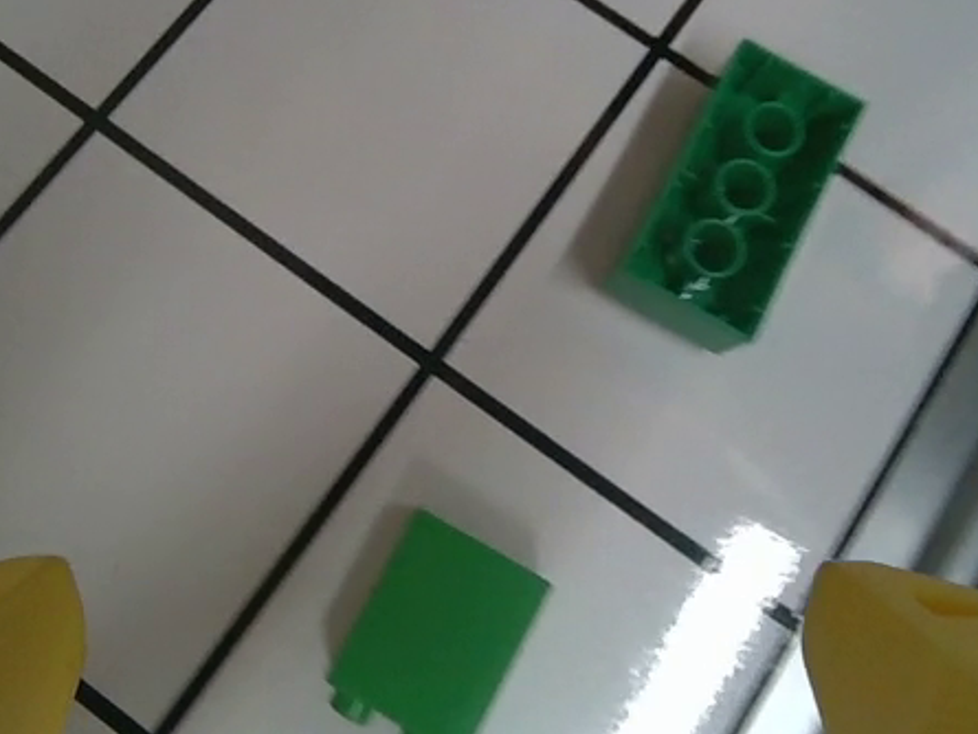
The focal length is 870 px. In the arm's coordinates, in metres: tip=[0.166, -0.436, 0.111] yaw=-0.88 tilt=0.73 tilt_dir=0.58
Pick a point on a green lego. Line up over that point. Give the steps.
Green lego: at (427, 653)
Spot straight below the gripper: (401, 564)
Error right in the picture ≈ 0.006 m
Error up in the picture ≈ -0.016 m
Picture right, in the arm's axes = (cos(yaw), sin(yaw)) = (cos(-0.88), sin(-0.88)) = (0.637, -0.771)
Picture up, in the arm's axes = (-sin(yaw), cos(yaw)) = (0.771, 0.637)
Move = error right · picture right + error up · picture up = 0.006 · (0.637, -0.771) + (-0.016) · (0.771, 0.637) = (-0.009, -0.015) m
New position = tip + move = (0.166, -0.436) + (-0.009, -0.015) = (0.157, -0.451) m
Distance to move = √((-0.009)² + (-0.015)²) = 0.017 m
Already lined up (within 0.02 m)? 0.017 < 0.02, so yes
